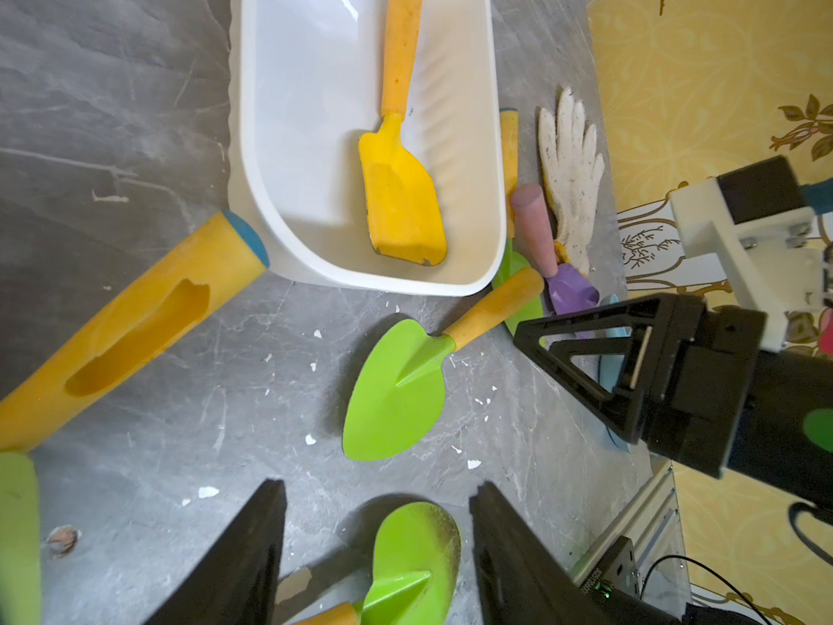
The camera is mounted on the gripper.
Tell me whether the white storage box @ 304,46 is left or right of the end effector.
left
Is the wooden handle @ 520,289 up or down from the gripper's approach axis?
down
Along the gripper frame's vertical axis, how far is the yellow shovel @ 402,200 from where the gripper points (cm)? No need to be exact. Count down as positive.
-4
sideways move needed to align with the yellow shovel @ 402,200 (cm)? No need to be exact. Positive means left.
-2
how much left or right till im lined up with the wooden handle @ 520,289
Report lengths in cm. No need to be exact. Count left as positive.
-12
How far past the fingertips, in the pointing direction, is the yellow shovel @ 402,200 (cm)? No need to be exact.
18
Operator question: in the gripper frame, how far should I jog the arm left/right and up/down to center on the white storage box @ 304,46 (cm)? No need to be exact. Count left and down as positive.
[4, -12]
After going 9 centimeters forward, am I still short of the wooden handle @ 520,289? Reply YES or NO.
YES
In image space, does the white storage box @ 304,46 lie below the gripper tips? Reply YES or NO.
NO
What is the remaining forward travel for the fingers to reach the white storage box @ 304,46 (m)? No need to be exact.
0.20
